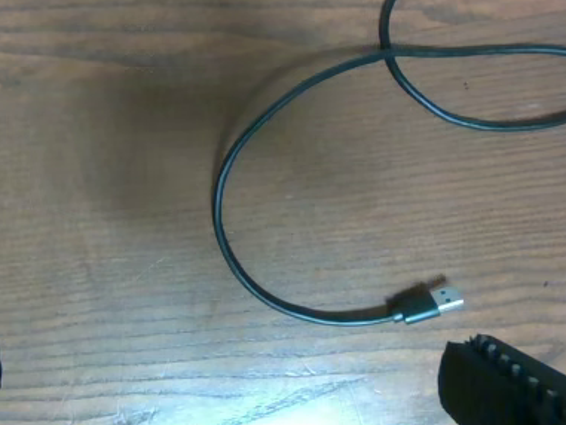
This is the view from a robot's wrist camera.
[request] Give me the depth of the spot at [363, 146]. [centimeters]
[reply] 26.9 centimeters.
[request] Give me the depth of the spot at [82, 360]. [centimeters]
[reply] 24.1 centimeters.
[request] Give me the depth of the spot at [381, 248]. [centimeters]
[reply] 26.5 centimeters.
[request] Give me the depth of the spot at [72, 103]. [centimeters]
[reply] 25.0 centimeters.
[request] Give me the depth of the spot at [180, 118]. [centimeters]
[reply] 25.7 centimeters.
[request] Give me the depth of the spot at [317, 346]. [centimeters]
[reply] 25.7 centimeters.
